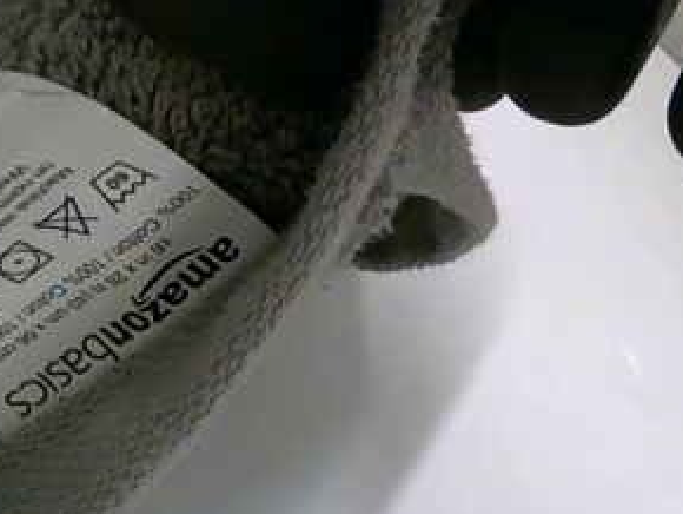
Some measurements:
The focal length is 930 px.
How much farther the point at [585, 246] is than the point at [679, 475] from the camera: 6 cm.
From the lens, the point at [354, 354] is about 20 cm away.
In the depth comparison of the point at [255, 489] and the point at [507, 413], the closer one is the point at [255, 489].
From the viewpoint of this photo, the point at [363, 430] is 19 cm away.
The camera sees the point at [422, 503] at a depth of 19 cm.
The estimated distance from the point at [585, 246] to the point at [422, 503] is 14 cm.
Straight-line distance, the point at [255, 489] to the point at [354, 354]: 4 cm.
